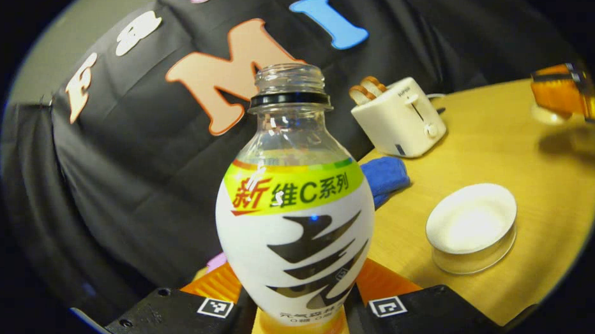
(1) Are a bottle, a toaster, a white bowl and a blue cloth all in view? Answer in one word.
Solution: Yes
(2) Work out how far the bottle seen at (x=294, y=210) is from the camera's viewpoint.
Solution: Depth: 63mm.
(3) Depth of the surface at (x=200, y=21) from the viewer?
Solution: Somewhere near 515mm.
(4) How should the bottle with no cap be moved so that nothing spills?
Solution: Slowly, keeping it upright
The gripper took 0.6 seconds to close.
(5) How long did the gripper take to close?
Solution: The gripper took 0.6 seconds to close.
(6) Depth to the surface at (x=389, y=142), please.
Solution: Around 495mm.
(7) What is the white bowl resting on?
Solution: The yellowish table
